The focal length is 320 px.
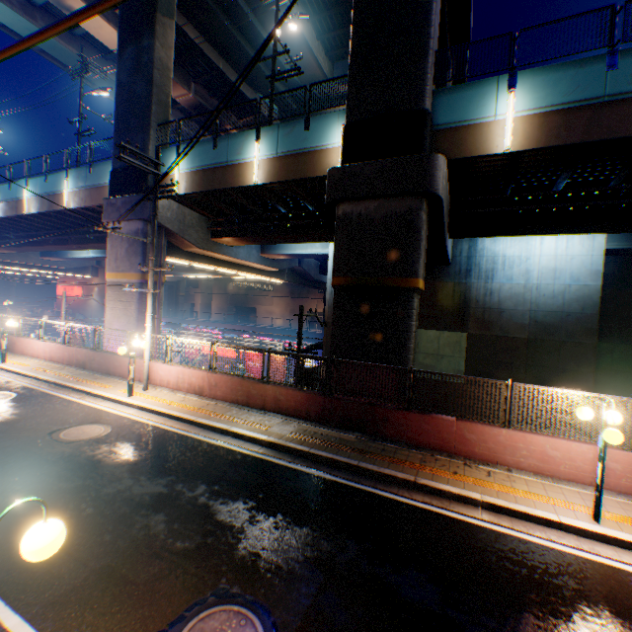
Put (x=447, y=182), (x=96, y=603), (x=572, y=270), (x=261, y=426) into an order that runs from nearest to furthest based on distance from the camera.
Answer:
(x=96, y=603) → (x=261, y=426) → (x=447, y=182) → (x=572, y=270)

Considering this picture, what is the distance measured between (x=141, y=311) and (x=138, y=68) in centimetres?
1297

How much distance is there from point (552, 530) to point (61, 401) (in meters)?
15.2

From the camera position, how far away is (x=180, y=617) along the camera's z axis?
4035 mm

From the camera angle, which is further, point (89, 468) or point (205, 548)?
point (89, 468)

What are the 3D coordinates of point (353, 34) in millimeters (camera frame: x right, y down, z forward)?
(1393, -10609, 11891)

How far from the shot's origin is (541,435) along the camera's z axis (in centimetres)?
795

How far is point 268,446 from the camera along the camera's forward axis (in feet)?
29.6

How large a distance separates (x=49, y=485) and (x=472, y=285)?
65.0ft

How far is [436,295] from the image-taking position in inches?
766

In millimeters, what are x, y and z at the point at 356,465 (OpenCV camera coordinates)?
(1027, 3751, 7922)

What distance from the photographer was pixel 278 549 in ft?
17.3

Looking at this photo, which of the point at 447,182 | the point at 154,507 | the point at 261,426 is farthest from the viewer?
the point at 447,182

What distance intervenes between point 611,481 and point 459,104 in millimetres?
11860

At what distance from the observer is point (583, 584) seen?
496 cm

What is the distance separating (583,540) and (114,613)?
785 cm

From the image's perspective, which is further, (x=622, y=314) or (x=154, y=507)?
(x=622, y=314)

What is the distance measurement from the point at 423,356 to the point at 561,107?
13.5 metres

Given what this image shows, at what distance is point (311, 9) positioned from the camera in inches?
919

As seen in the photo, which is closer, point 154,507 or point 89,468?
point 154,507

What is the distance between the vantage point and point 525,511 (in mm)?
6434

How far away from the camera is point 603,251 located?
16672 mm

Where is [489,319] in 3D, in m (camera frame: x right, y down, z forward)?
(10.02, 0.20, 18.27)
